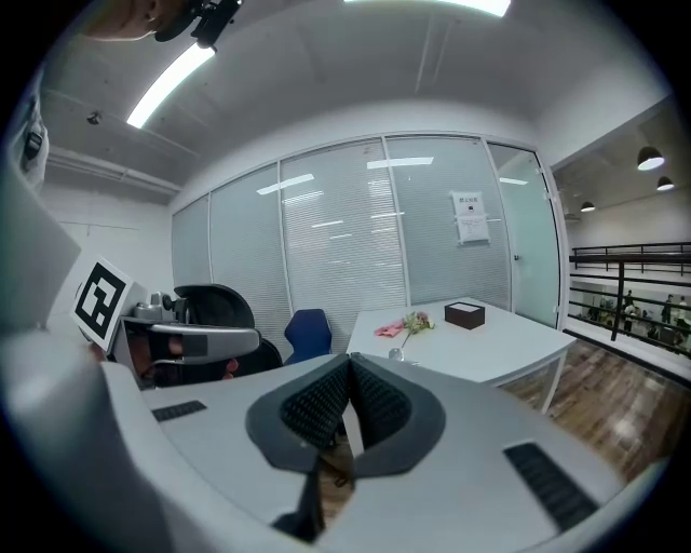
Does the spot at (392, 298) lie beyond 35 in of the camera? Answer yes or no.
Yes

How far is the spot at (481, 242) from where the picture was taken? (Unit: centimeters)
Roughly 123.8 cm

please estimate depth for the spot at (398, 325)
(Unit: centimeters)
Roughly 88.8 cm

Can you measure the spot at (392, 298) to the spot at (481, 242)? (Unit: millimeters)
Roughly 968 mm

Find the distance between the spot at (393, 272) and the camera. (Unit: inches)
Roughly 53.6 in

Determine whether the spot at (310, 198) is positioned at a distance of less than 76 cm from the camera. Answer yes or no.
No

